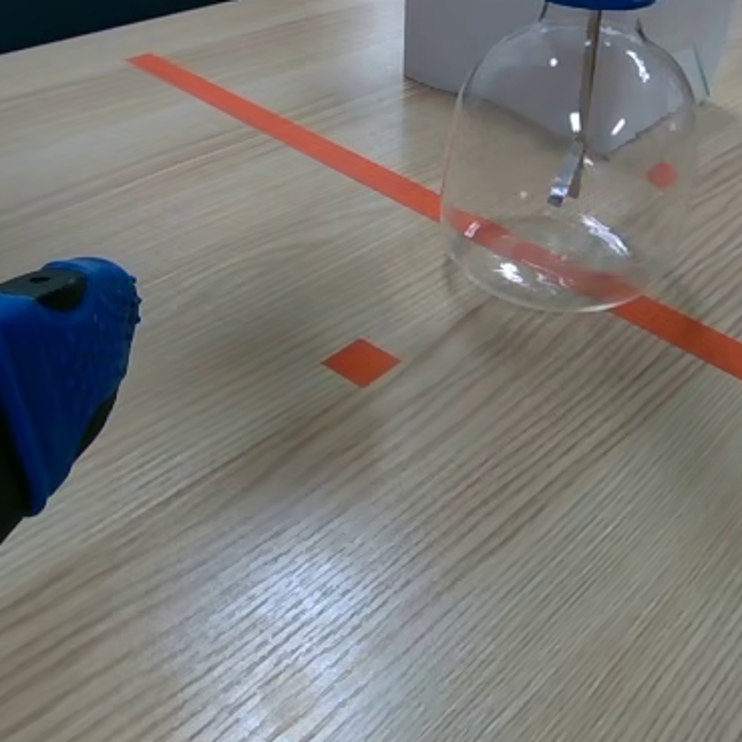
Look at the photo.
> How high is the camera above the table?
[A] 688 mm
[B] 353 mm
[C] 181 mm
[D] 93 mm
[C]
